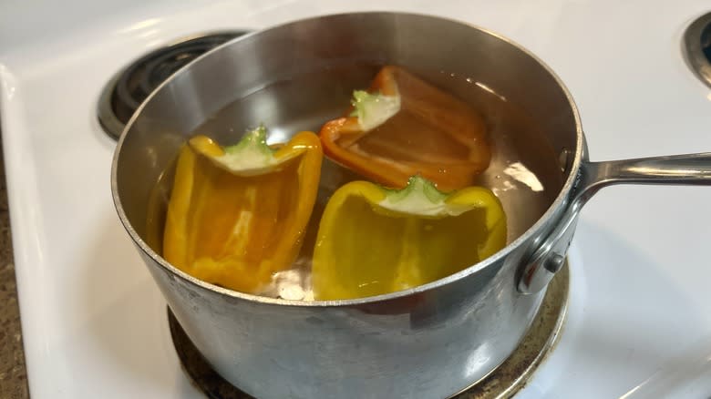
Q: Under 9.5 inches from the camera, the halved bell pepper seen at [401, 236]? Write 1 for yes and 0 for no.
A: 0
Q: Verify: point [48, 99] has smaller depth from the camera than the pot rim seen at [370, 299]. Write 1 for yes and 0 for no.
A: 0
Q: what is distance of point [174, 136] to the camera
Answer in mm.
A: 499 millimetres
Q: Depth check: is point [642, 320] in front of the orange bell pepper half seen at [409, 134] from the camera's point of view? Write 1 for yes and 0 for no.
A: 1
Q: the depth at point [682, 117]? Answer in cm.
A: 50.8 centimetres
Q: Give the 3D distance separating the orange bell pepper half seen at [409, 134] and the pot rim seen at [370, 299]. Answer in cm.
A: 17.4 centimetres
